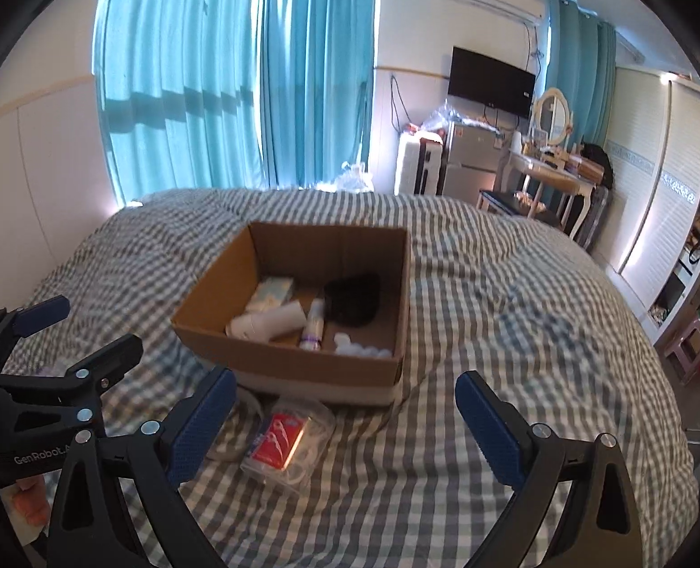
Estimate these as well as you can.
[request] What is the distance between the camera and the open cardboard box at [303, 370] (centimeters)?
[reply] Roughly 21.9 cm.
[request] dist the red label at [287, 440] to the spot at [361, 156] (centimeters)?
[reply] Roughly 230.8 cm.
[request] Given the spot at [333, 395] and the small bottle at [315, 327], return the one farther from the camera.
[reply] The small bottle at [315, 327].
